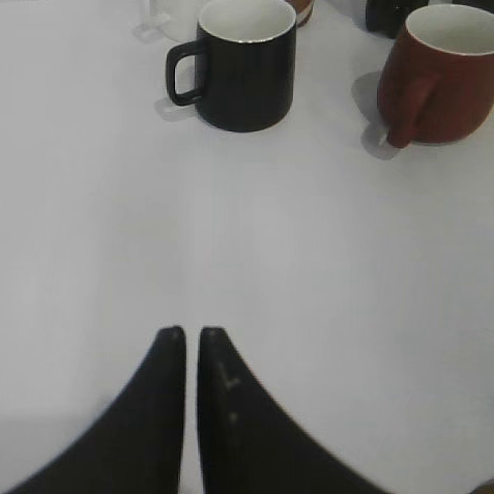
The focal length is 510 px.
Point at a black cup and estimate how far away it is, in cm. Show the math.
Location: (243, 49)
Endpoints: (166, 64), (293, 64)
Size in the image = 293 - 166 = 127 px
Real size ≈ 10.6 cm
Depth = focal length * real size / size in the image = 510 * 10.6 / 127 = 42.6 cm
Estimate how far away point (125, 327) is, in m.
0.322
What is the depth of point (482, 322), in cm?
31.2
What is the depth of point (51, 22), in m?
0.600
